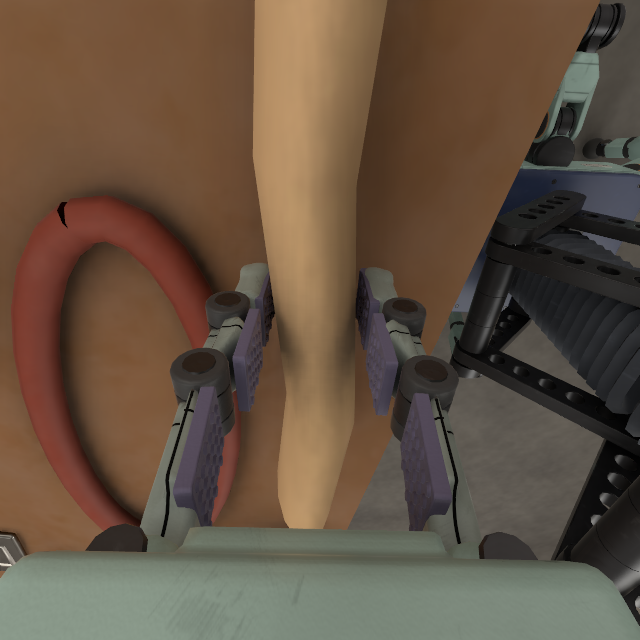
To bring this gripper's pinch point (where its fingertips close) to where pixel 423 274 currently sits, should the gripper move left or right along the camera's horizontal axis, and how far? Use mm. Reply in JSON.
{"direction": "right", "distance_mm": 59}

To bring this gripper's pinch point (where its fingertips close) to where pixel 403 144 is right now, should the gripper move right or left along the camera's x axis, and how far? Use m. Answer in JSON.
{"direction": "right", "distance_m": 0.039}

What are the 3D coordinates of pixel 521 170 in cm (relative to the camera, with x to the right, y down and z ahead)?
(36.1, -26.8, 64.8)

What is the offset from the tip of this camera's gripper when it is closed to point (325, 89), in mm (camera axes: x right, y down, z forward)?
(3, -46, -63)

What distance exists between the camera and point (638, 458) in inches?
18.07

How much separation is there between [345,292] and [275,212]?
0.033 m

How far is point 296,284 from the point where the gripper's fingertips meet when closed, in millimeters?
38

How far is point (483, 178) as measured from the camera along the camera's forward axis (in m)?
0.171

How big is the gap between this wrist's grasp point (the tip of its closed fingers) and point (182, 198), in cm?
9.4

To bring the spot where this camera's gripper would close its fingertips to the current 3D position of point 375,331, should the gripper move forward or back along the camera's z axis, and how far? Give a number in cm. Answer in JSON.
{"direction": "back", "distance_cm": 2.4}

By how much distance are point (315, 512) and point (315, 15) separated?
18.4cm

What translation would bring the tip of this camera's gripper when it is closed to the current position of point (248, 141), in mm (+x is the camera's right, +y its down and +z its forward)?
(-31, -77, 23)

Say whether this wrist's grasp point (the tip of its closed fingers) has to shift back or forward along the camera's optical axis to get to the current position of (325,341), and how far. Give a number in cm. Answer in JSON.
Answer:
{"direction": "back", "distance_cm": 2.6}

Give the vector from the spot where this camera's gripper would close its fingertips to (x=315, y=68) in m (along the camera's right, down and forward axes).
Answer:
(0.001, -0.049, -0.065)

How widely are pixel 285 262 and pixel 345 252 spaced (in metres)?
0.018

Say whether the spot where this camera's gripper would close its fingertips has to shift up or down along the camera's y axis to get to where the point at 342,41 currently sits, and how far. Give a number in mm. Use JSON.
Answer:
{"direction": "up", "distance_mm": 54}

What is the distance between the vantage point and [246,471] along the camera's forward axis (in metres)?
0.304

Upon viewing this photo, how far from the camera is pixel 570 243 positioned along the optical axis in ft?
1.904

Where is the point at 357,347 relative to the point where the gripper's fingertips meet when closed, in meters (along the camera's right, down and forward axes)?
(0.025, 0.020, 0.089)

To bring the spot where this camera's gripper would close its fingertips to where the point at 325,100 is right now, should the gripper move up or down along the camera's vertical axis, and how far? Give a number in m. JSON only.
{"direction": "up", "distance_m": 0.044}
